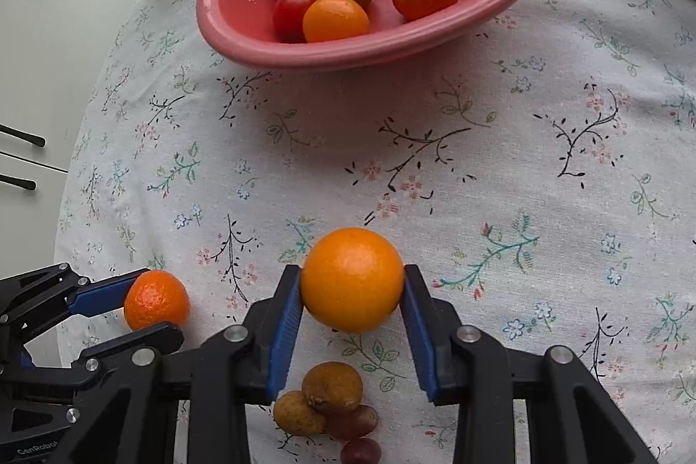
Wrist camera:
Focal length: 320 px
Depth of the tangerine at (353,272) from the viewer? 10.1 centimeters
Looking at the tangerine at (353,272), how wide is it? 3.5 centimeters
